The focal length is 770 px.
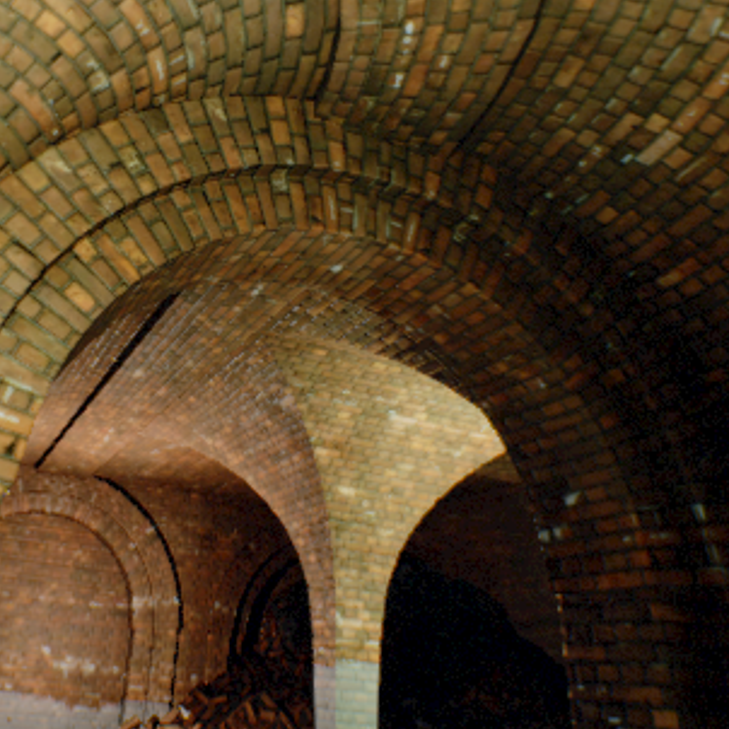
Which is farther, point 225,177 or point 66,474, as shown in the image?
point 66,474

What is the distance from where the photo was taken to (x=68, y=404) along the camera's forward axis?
346 inches

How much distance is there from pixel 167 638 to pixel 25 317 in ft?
34.1

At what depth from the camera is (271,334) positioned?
684 centimetres

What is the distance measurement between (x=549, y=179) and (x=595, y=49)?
2.96ft

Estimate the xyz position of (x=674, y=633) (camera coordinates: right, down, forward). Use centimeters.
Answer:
(144, 127, 431)

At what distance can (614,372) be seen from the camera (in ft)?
15.2

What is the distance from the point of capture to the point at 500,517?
12513mm

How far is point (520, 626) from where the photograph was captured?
13287 mm

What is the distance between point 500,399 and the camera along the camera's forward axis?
4884mm

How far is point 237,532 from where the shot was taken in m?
13.5

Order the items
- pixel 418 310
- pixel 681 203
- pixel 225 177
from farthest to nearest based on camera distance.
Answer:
1. pixel 418 310
2. pixel 681 203
3. pixel 225 177

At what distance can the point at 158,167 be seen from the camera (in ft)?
11.1

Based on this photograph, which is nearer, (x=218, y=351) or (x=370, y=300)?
(x=370, y=300)

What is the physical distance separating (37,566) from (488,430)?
25.1ft

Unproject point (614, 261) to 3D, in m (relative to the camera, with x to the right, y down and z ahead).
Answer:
(1.36, -0.61, 4.67)

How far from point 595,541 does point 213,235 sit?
2655mm

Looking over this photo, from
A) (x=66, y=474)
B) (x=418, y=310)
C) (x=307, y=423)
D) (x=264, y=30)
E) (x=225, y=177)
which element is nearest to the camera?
(x=264, y=30)

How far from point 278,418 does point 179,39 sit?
5171mm

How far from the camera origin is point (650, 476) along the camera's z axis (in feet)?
14.9

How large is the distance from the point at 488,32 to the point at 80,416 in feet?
23.4

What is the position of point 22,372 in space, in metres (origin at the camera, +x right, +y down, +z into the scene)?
(-1.38, 0.03, 2.94)
